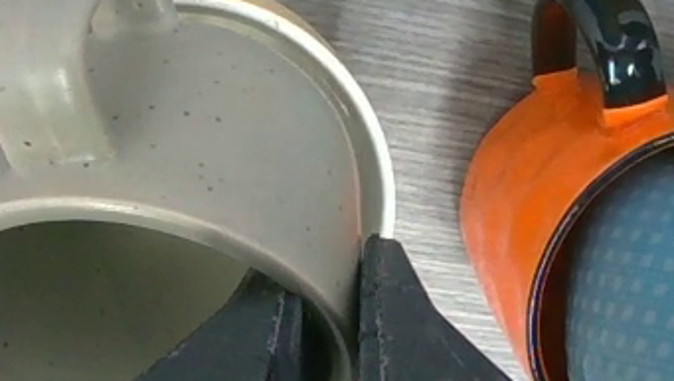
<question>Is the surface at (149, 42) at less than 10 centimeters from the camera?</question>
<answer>No.</answer>
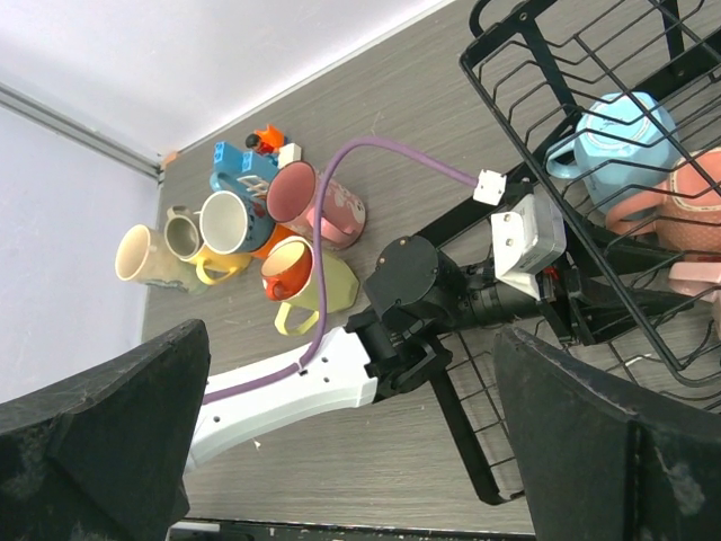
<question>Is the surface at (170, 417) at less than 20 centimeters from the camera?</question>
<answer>Yes.</answer>
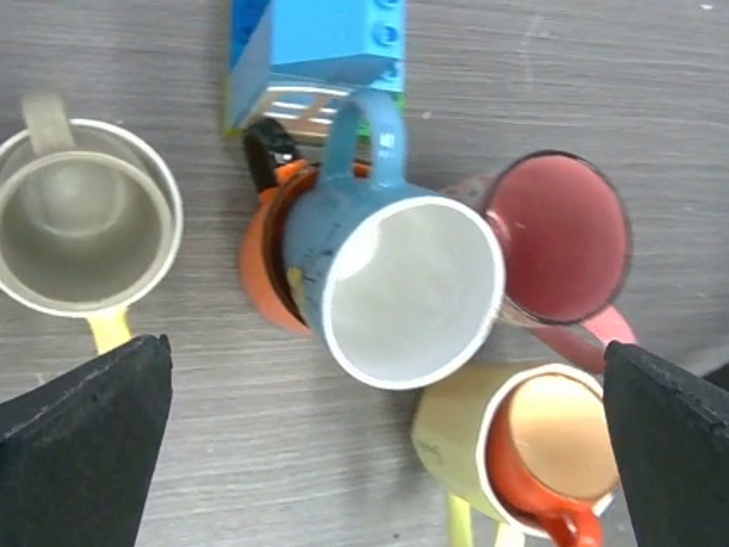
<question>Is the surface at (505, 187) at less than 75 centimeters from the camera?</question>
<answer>Yes.</answer>
